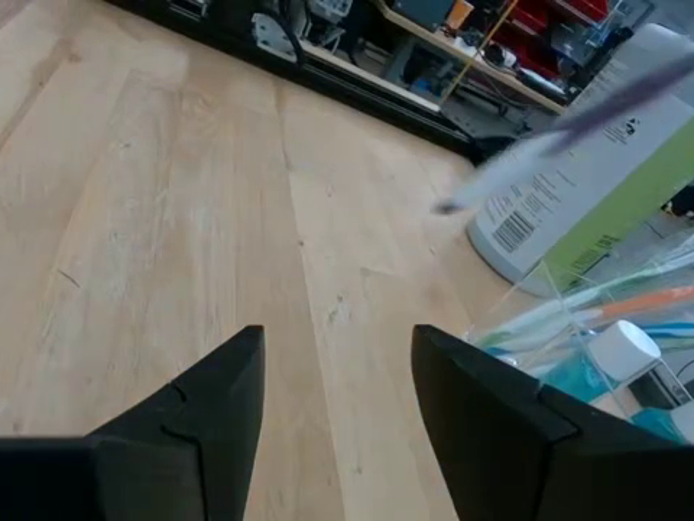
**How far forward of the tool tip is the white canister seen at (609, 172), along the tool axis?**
259mm forward.

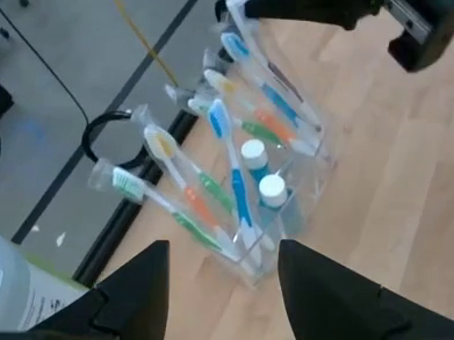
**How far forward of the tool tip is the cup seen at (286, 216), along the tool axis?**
241mm forward.

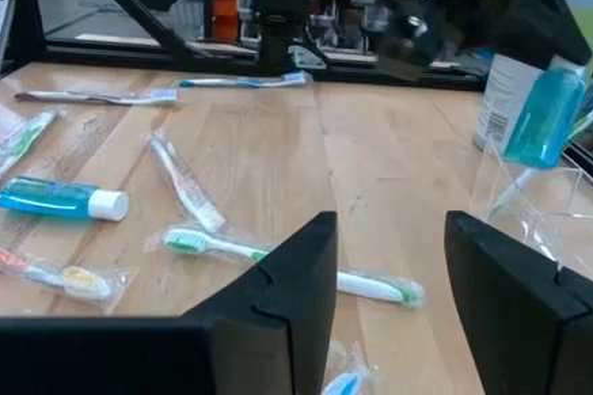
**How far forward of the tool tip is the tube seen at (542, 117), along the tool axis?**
198mm forward.

